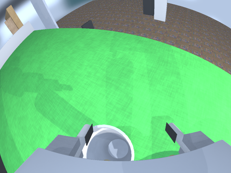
Operator: Say the depth of the cup at x=108, y=145. Give it in meters.
Robot: 0.193 metres.
Operator: Tell me the distance between the cup at x=108, y=145 and the point at x=176, y=37. Give it in meters.
Robot: 2.028 metres.
Operator: Tell me: the point at x=131, y=92 or the point at x=20, y=57, which is nearer the camera?
Robot: The point at x=131, y=92.
Operator: Report the depth difference of the point at x=176, y=37 with respect to the point at x=3, y=89. Give it in meters.
Robot: 1.128 metres.
Operator: Distance of the point at x=156, y=127 from camera < 0.32 metres? (Y/N)
Robot: Y.
